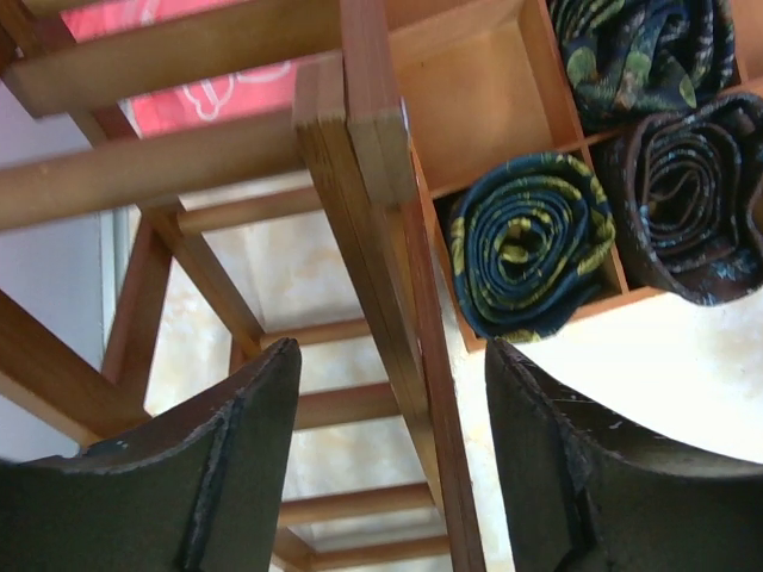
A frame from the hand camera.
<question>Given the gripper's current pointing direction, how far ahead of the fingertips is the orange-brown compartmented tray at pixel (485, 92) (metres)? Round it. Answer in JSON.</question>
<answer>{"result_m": 0.20}</answer>
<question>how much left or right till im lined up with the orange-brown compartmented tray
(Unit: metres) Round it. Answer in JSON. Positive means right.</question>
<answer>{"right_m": 0.06}</answer>
